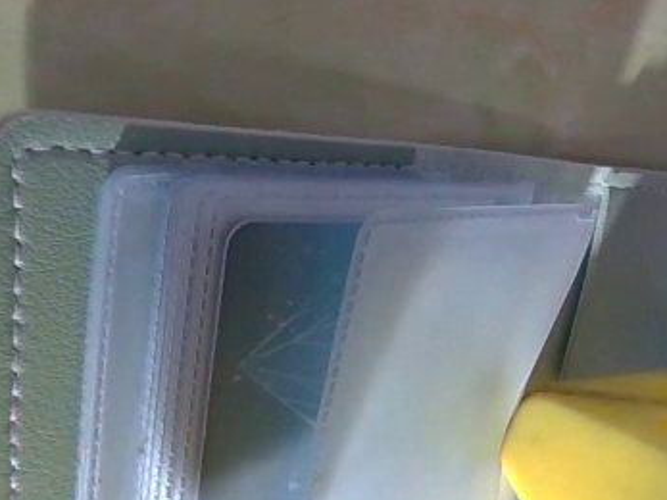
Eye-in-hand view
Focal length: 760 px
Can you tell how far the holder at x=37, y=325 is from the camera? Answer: roughly 81 millimetres
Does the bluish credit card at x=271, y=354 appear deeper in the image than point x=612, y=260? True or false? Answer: false
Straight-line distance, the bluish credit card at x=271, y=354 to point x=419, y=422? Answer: roughly 33 millimetres
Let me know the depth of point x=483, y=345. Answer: roughly 119 millimetres
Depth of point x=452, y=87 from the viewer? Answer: roughly 115 millimetres
